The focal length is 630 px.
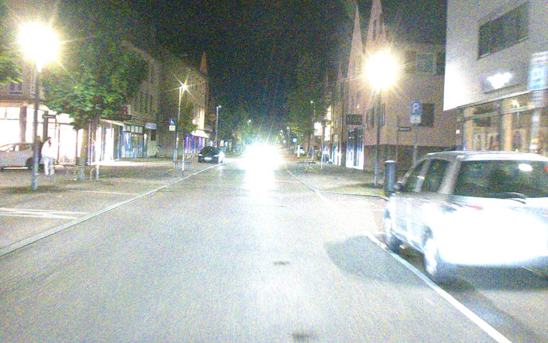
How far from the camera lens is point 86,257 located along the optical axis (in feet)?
28.9

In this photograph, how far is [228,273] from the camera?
7874 millimetres

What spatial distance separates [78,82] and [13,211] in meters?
10.4

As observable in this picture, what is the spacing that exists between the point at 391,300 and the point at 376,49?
35.9m

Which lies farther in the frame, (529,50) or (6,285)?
(529,50)

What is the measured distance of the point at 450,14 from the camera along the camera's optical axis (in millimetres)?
25124

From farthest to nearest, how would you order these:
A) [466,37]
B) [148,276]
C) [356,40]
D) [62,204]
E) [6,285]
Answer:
[356,40], [466,37], [62,204], [148,276], [6,285]

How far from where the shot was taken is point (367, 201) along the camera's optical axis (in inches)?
771

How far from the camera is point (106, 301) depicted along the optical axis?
6.41 meters

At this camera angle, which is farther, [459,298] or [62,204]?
[62,204]

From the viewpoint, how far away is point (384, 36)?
38.4 metres

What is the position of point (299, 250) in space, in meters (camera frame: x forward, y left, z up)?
(9.63, -0.39, -1.15)

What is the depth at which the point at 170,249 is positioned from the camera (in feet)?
31.9

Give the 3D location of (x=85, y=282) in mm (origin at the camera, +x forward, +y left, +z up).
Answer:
(7121, 2122, -1193)

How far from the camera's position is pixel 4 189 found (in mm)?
19334

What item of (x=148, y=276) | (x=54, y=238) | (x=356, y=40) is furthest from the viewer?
(x=356, y=40)

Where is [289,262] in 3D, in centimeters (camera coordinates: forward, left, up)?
(869, -22, -120)

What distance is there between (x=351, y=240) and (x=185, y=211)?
18.9 ft

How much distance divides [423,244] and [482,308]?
1.46 meters

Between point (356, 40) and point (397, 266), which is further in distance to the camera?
point (356, 40)

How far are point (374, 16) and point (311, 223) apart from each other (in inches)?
1229

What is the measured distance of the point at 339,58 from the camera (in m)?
59.1

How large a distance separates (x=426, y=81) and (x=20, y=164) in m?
22.8
